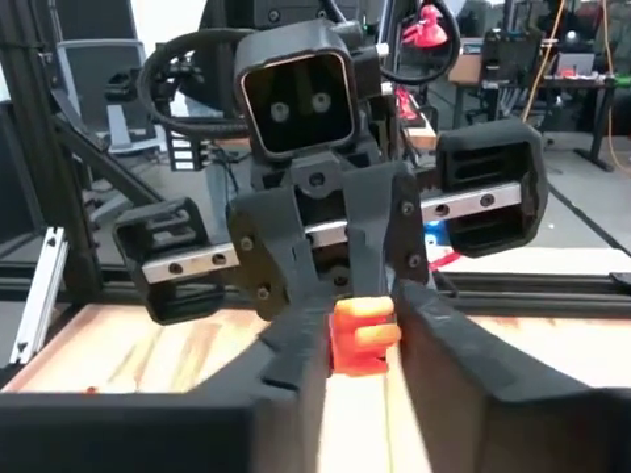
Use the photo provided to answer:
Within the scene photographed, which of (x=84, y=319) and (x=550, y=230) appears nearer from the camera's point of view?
(x=84, y=319)

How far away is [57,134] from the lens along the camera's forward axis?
467mm

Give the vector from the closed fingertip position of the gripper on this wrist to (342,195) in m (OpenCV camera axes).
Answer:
(-0.003, -0.035, 0.066)

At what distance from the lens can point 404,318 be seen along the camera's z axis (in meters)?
0.10

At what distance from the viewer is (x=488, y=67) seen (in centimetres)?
371.2

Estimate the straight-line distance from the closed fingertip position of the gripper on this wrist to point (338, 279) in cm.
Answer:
6.4

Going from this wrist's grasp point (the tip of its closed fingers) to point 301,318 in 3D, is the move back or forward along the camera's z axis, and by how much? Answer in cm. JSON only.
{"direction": "back", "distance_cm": 2.6}

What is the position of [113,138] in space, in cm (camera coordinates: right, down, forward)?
(-122.7, -59.8, 263.7)

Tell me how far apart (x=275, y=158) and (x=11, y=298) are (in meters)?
0.55

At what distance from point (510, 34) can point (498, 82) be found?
393mm

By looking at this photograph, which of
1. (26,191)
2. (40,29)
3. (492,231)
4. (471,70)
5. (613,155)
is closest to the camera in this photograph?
(492,231)

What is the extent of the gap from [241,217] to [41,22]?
42.3 cm

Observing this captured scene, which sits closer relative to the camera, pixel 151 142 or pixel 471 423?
pixel 471 423

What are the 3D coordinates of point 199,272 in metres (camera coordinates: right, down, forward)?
(-0.052, 0.016, 0.193)

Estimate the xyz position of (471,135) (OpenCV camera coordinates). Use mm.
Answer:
(63, -41, 170)

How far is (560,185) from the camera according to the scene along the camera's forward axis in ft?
11.62

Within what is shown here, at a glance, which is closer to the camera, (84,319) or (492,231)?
(492,231)

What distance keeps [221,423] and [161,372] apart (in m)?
0.45

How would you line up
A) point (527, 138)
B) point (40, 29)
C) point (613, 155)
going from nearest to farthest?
point (527, 138), point (40, 29), point (613, 155)

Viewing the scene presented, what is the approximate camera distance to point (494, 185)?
0.18 m

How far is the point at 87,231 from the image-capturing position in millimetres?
526

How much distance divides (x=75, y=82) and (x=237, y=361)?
295.5cm

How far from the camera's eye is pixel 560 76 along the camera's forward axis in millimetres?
3773

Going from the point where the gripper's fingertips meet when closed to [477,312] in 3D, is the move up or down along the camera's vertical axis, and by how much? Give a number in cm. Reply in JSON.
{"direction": "down", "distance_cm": 7.4}

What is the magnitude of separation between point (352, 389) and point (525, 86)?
163.67 inches

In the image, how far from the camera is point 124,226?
0.607ft

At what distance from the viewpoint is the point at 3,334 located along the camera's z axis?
50.5 centimetres
